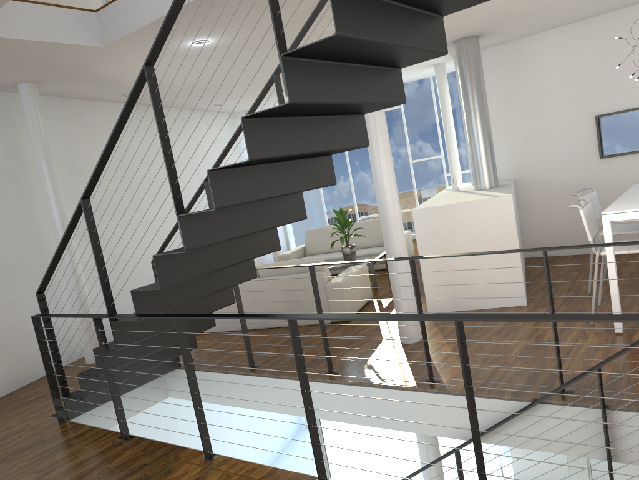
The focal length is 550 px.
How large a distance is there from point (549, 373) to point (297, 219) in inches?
62.3

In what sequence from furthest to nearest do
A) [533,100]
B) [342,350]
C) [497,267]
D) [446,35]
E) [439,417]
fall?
[533,100] > [446,35] > [497,267] > [342,350] > [439,417]

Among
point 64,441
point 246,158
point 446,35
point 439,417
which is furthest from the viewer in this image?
point 246,158

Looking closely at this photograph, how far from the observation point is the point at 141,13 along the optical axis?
3.65m

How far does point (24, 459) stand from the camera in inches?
120

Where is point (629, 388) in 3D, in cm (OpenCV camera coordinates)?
(145, 62, 258)

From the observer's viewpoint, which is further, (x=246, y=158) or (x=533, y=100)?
(x=246, y=158)

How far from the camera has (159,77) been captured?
5.19 meters

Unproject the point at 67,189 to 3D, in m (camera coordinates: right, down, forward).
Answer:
(-2.36, -0.61, 5.18)

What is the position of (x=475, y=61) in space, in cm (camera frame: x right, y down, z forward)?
(139, -172, 494)

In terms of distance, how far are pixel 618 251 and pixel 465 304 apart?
1.24 meters

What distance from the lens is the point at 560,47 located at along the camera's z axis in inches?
207

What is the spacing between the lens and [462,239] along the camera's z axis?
424cm

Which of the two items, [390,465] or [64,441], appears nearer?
[64,441]

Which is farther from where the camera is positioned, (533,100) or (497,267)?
(533,100)

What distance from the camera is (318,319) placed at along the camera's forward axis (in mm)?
2045

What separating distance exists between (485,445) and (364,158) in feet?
19.1

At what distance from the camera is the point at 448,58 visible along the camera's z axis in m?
7.01

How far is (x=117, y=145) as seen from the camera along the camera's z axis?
5.88 m

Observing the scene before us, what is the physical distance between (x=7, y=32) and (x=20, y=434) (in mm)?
2486

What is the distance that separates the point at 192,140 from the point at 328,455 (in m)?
4.42

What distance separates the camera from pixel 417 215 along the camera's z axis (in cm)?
432

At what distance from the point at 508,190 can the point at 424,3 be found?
249cm
